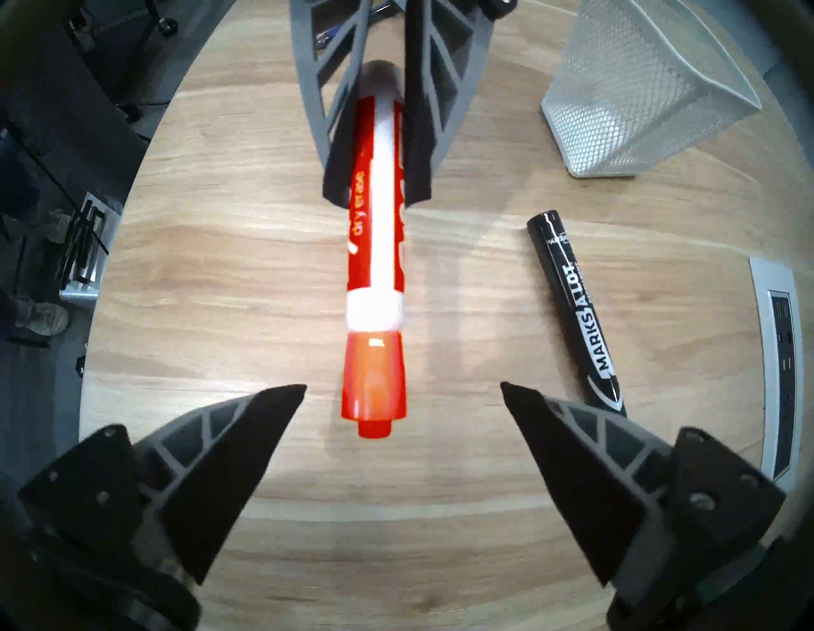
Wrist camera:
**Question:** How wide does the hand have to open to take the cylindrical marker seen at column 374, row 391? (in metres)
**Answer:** 0.015 metres

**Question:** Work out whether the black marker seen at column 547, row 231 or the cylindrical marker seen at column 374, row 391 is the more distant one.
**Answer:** the black marker

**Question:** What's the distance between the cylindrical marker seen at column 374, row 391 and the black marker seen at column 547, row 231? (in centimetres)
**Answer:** 14.4 centimetres

